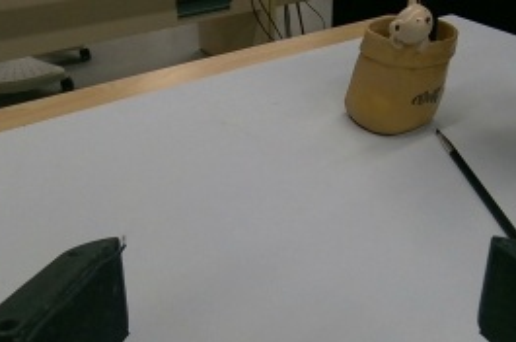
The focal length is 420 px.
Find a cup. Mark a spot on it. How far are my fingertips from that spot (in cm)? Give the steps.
Where the fingertips would meet: pixel (295, 261), depth ≈ 11.4 cm
Cup: pixel (400, 88), depth ≈ 33.9 cm
Forward = object depth − fingertip depth = 33.9 − 11.4 = 22.5 cm
Right of the fingertips ≈ 10.3 cm
Down from the fingertips ≈ -12.4 cm
Distance = √(forward² + right² + down²) = √(22.5² + 10.3² + (-12.4)²) = 27.7 cm
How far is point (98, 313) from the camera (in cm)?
8.2
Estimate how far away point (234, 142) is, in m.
0.362
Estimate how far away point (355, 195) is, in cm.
30.8
